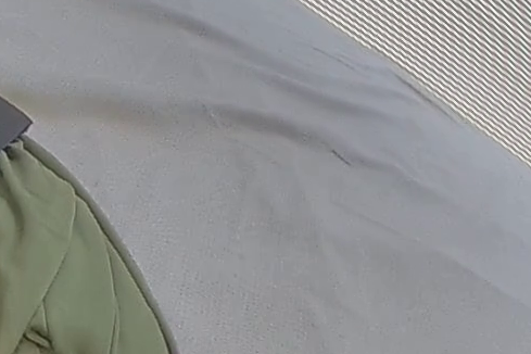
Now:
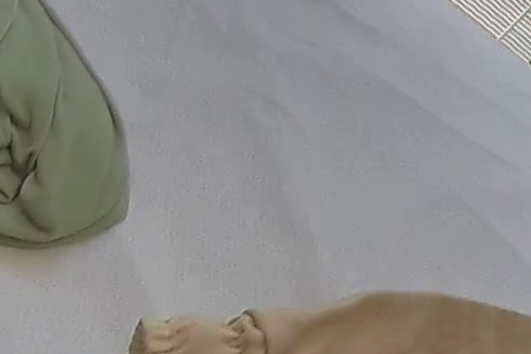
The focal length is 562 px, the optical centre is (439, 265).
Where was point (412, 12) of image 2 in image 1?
[468, 166]
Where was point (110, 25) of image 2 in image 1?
[168, 224]
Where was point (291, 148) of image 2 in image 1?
[352, 352]
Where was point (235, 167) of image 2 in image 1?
out of view
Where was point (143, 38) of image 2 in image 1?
[203, 236]
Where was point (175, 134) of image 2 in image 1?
[234, 350]
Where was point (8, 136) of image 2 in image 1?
out of view
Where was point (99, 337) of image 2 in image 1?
out of view
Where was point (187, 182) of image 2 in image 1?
out of view
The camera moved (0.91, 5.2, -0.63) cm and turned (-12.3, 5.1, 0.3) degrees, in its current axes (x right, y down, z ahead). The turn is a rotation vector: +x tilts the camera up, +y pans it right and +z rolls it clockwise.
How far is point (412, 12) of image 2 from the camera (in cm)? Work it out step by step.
Same point in image 1: (468, 166)
Lens distortion: too large to triangulate
Estimated depth ≈ 79.7 cm
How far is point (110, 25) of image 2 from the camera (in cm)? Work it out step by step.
Same point in image 1: (168, 224)
Lens distortion: too large to triangulate
Estimated depth ≈ 27.5 cm
